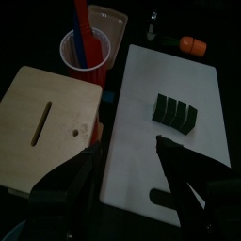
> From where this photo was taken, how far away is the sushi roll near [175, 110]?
31.1 centimetres
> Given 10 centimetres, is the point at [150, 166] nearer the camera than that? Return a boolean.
false
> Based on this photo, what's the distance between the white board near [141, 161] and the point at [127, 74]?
17.6 centimetres
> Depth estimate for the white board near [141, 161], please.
30.5 centimetres
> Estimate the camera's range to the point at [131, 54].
41.6 centimetres
